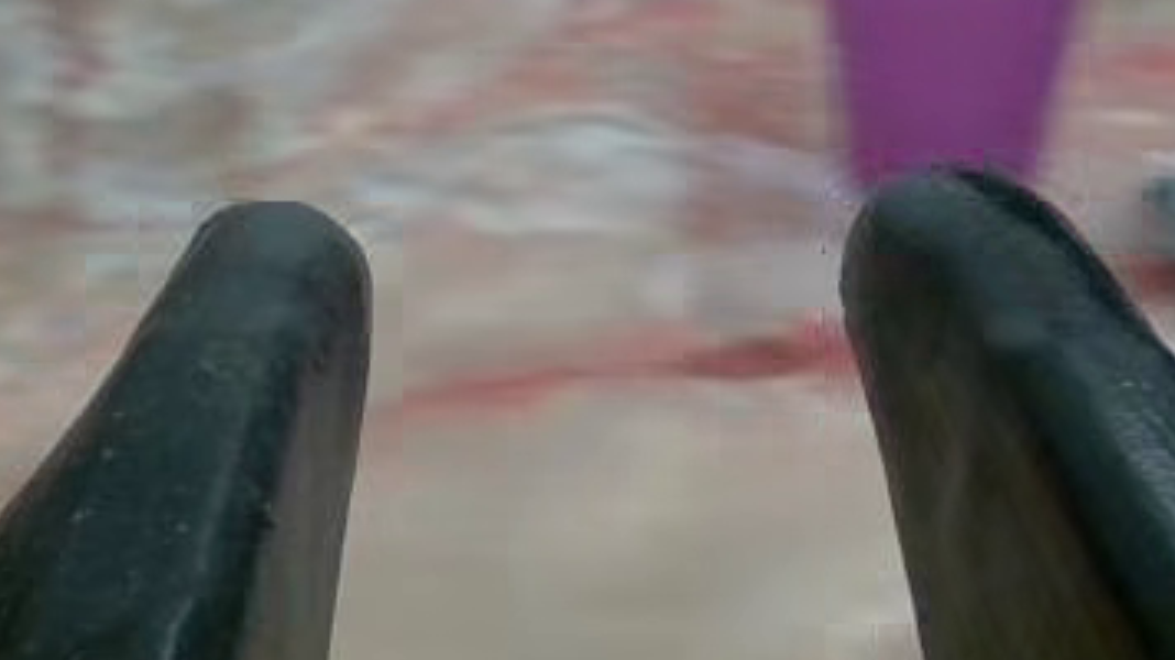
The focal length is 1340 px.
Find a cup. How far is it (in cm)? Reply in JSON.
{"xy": [945, 77], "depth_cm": 34.7}
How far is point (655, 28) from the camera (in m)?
0.52
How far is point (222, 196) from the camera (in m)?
0.44
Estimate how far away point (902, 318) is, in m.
0.10
